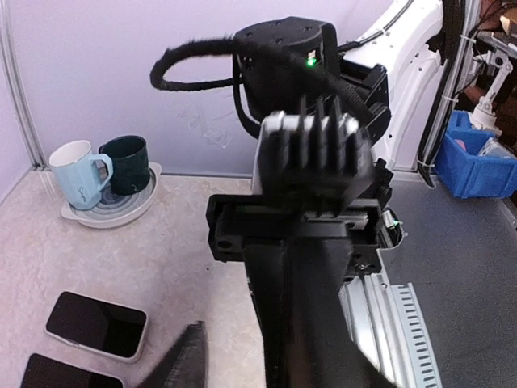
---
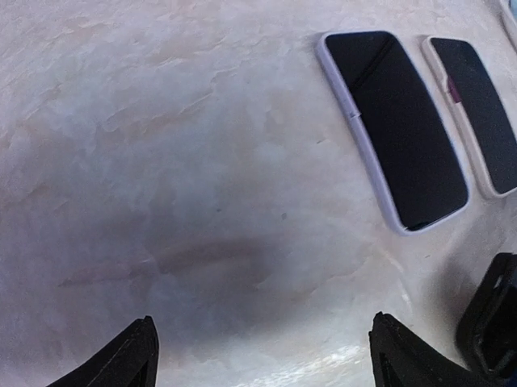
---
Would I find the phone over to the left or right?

Right

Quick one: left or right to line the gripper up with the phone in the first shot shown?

Left

